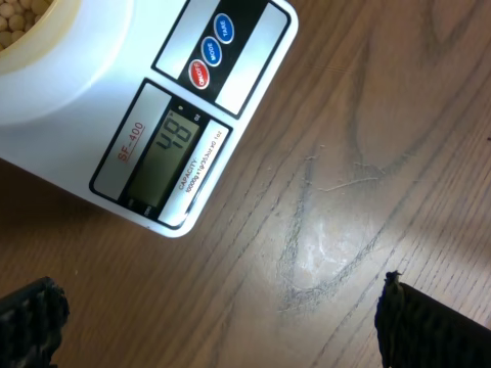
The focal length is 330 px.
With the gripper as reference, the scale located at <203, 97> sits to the left.
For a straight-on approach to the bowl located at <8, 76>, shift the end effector 8 centimetres to the left and 5 centimetres up.
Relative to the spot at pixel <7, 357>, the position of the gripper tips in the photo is higher.
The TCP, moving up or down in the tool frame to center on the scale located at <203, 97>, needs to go 3 centimetres up.
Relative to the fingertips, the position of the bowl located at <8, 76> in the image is higher.
